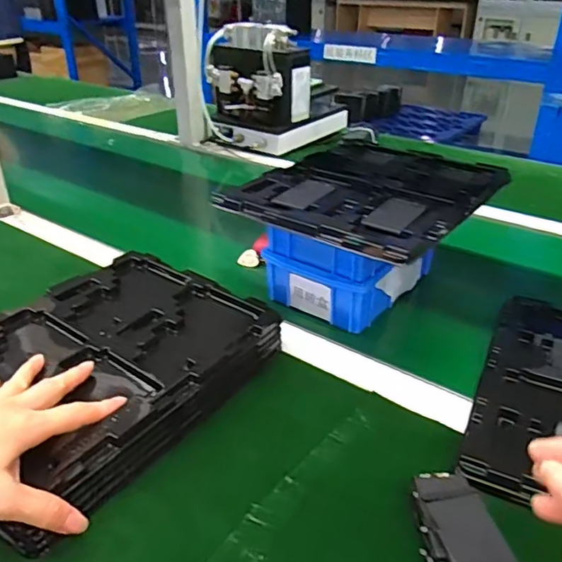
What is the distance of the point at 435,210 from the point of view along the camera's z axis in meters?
0.517

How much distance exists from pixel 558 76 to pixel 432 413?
2.274 meters

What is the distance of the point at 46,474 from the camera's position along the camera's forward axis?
1.161 ft

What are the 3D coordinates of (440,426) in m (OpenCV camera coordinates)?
(0.132, 0.120, 0.446)

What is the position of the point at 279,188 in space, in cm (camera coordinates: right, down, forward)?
(-0.1, -9.7, 56.8)

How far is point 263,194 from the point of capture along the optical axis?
21.65 inches

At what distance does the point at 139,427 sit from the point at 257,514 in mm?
107

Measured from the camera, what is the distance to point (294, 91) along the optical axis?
42.06 inches

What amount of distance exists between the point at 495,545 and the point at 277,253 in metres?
0.353

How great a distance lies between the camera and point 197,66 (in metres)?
1.092

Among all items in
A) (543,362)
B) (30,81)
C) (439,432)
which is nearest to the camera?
(439,432)

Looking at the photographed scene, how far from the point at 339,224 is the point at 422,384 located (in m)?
0.167

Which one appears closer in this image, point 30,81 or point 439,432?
point 439,432

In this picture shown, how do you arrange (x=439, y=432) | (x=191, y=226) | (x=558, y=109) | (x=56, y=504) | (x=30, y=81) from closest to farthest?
(x=56, y=504), (x=439, y=432), (x=191, y=226), (x=30, y=81), (x=558, y=109)

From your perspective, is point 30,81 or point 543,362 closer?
point 543,362

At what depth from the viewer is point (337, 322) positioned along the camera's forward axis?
0.573 meters

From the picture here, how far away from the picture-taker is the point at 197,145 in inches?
46.13

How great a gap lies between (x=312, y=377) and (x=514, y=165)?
0.725m

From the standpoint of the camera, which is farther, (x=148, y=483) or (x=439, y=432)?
(x=439, y=432)

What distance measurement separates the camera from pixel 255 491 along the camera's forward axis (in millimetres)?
396

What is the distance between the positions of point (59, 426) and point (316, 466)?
0.190 m

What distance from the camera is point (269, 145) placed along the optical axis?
1068 mm

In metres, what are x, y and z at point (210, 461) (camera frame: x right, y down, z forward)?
(-0.054, 0.139, 0.418)
